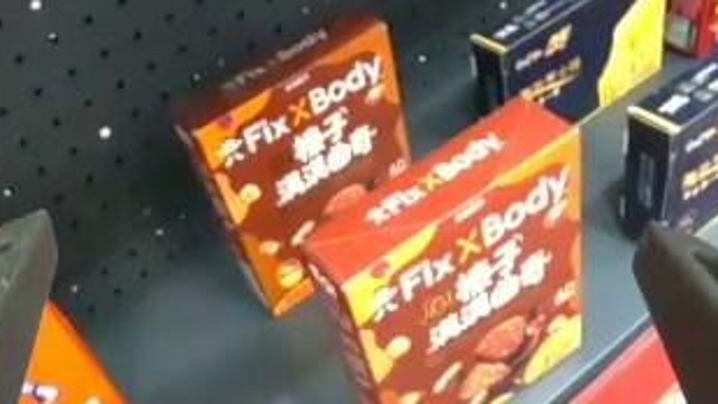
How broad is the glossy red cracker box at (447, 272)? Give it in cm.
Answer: Maybe 14.5 centimeters.
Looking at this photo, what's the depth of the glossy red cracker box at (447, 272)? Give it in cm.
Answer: It's roughly 36.3 centimeters from the lens.
